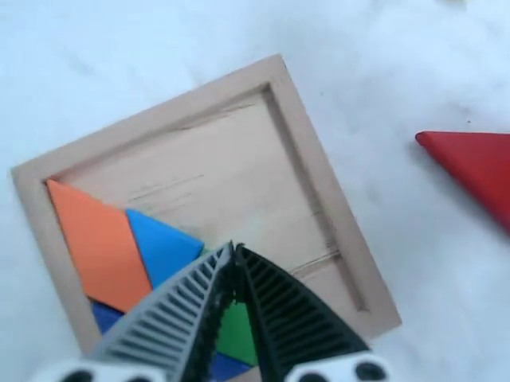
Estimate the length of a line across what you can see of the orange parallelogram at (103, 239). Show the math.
Physical size ~ 2.5 cm
Edge pixels: (70, 251), (130, 230)
Apparent size = sqrt((130 - 70)**2 + (251 - 230)**2) = 64 px
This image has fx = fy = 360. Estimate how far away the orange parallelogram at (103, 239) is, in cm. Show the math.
Depth = focal length * physical size / apparent size = 360 * 2.5 / 64 = 14.1 cm
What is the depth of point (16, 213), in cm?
14.9
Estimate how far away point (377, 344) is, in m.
0.15
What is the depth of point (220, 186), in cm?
15.1
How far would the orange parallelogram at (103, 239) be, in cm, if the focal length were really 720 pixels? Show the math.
Depth = focal length * physical size / apparent size = 720 * 2.5 / 64 = 28.1 cm
